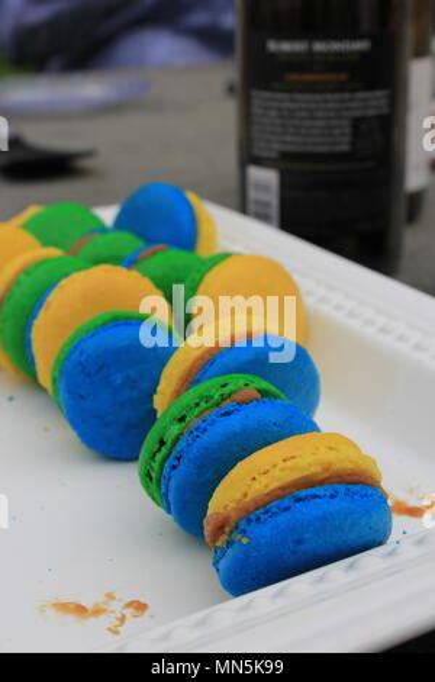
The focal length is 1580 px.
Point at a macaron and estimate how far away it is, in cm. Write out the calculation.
Location: (295, 511)
Edge pixels: (215, 549), (379, 472)
Size in the image = √((379 - 215)² + (549 - 472)²) = 181 px
Actual size ≈ 4.5 cm
Depth = focal length · actual size / size in the image = 1580 · 4.5 / 181 = 39.3 cm
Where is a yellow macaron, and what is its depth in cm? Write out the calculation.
Location: (286, 478)
Edge pixels: (209, 508), (358, 449)
Size in the image = √((358 - 209)² + (508 - 449)²) = 160 px
Actual size ≈ 4.0 cm
Depth = focal length · actual size / size in the image = 1580 · 4.0 / 160 = 39.5 cm
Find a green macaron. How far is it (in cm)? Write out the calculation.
Location: (187, 418)
Edge pixels: (139, 469), (247, 375)
Size in the image = √((247 - 139)² + (469 - 375)²) = 143 px
Actual size ≈ 3.9 cm
Depth = focal length · actual size / size in the image = 1580 · 3.9 / 143 = 43.1 cm
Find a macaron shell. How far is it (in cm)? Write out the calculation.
Location: (302, 536)
Edge pixels: (216, 569), (387, 504)
Size in the image = √((387 - 216)² + (569 - 504)²) = 183 px
Actual size ≈ 4.5 cm
Depth = focal length · actual size / size in the image = 1580 · 4.5 / 183 = 38.9 cm
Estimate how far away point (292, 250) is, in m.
0.594
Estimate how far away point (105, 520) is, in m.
0.445
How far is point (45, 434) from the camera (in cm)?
50.5
